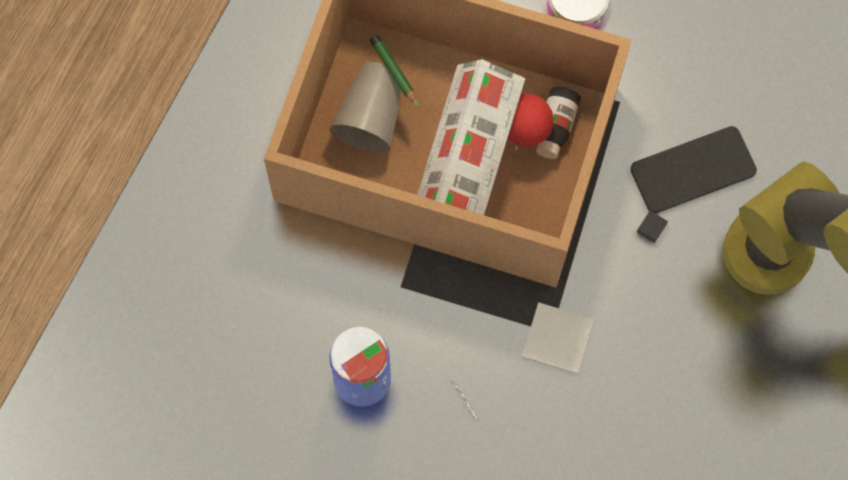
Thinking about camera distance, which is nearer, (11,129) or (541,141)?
(541,141)

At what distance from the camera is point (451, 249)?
7.838 ft

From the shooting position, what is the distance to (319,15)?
2.332 metres

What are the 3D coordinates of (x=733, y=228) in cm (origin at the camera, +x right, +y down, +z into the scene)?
(41.2, -1.5, 239.2)

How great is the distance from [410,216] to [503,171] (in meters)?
0.198

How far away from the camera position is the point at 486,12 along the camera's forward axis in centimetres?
235.4

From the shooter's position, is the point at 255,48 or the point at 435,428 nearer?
the point at 435,428

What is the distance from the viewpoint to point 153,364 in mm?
2369

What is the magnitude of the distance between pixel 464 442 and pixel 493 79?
0.474 m

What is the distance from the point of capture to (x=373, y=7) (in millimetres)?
2454

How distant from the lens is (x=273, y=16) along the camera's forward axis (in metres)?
2.516

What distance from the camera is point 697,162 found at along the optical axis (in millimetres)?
2448

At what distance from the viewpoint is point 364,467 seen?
233.1 cm

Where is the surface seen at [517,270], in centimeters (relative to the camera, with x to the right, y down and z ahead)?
(12.4, 4.0, 238.5)

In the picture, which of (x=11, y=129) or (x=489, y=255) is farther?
(x=11, y=129)

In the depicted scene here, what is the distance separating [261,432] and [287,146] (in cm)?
37.4

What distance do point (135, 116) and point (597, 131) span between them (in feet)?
4.547
